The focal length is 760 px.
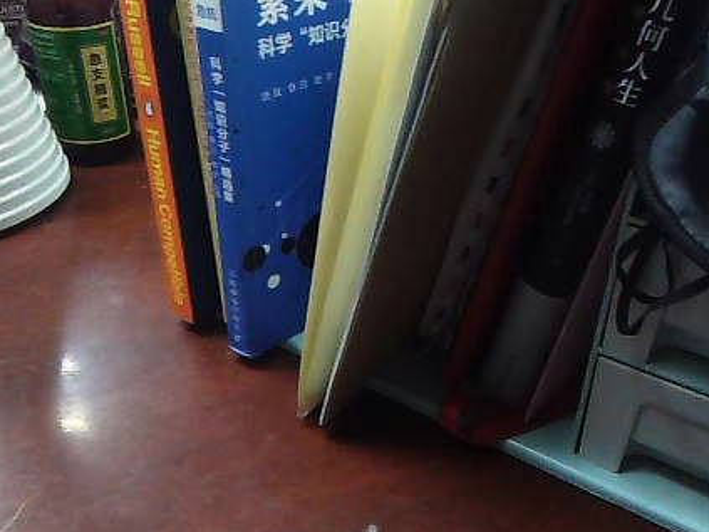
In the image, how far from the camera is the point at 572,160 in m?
0.289

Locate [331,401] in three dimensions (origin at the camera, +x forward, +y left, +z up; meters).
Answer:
(0.347, 0.011, -0.062)

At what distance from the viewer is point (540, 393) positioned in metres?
0.348

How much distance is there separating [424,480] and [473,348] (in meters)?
0.065

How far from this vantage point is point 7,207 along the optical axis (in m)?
0.508

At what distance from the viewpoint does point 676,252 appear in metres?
0.265

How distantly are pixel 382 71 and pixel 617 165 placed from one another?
96 mm

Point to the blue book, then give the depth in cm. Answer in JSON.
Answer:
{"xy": [274, 86], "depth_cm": 33.2}

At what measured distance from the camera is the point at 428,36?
0.229 m

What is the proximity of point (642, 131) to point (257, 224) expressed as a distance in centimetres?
18.3

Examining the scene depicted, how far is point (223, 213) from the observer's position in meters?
0.355

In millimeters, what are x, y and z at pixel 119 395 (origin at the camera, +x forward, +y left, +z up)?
(386, 116, -64)

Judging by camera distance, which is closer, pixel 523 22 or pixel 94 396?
pixel 523 22

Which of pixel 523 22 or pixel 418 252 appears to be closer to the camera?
pixel 523 22

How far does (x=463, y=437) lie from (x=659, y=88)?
0.176 meters

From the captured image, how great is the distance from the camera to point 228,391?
1.273 feet

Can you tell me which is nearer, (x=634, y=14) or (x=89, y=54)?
(x=634, y=14)

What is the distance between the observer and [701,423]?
0.969ft
